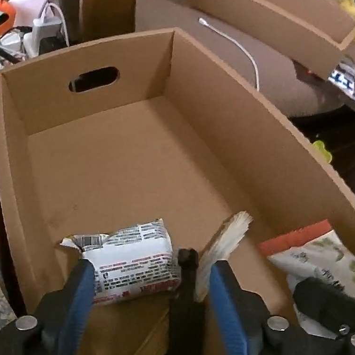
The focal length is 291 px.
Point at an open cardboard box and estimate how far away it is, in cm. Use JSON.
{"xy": [12, 172], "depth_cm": 20.0}
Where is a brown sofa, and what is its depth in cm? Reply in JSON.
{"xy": [248, 45], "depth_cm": 50.6}
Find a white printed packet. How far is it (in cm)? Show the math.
Location: (135, 262)
Edges: (115, 232), (129, 299)
Size in pixels = √((129 - 115)² + (299 - 232)²) = 68 px
Actual size ≈ 5.8 cm
Depth = focal length · actual size / size in pixels = 291 · 5.8 / 68 = 24.8 cm
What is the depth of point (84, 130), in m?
0.368
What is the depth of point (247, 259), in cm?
27.6
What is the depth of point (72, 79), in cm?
34.0
